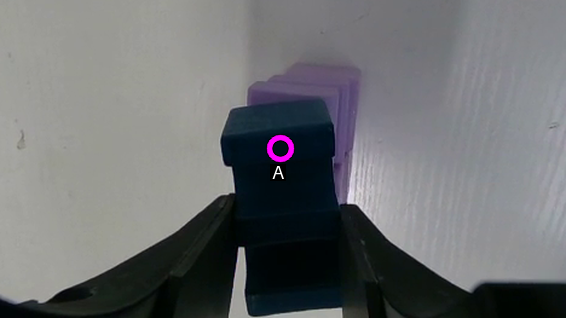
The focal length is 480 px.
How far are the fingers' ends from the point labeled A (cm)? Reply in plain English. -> The point labeled A lies roughly 3.0cm from the fingertips.
